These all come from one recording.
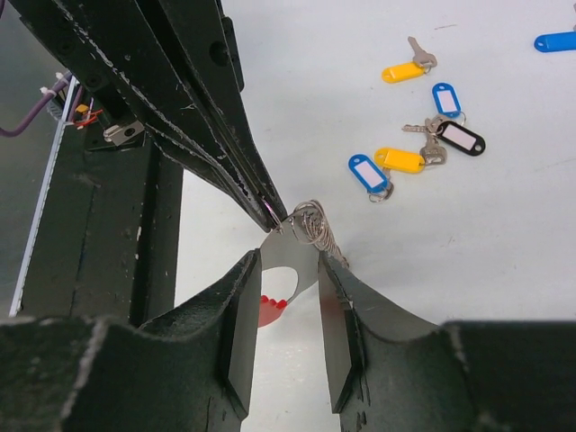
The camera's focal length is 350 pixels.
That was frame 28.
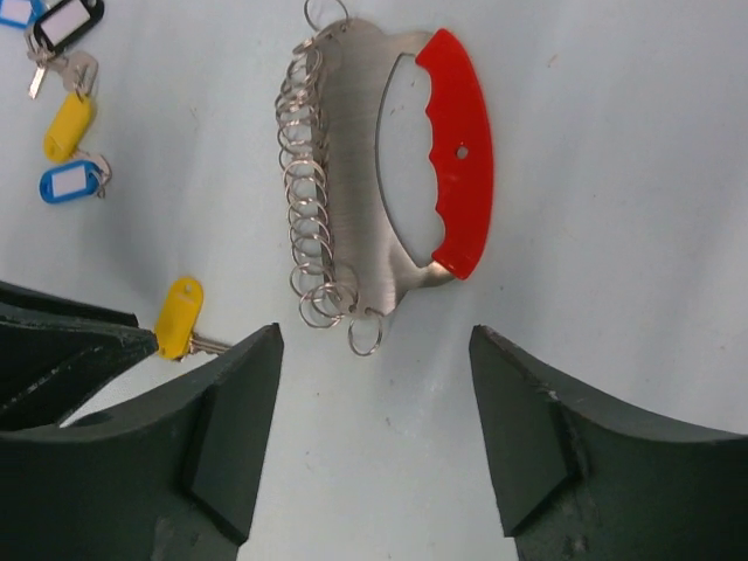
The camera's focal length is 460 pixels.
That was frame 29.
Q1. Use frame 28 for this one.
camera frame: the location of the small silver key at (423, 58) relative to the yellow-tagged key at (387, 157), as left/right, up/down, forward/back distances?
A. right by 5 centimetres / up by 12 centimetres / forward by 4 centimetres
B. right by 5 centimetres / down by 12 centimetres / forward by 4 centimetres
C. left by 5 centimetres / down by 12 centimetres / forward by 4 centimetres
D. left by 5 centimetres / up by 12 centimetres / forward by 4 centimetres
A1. A

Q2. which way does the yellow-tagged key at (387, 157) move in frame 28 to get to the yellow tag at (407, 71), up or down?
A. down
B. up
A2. B

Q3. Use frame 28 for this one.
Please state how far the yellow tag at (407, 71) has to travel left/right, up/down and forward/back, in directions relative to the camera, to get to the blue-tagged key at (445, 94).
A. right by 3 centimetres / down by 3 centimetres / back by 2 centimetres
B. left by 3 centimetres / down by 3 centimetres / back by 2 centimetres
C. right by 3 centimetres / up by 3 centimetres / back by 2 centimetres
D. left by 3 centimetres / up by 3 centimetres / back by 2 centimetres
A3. A

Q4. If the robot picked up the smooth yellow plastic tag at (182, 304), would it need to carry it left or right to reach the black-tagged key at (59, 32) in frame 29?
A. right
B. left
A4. B

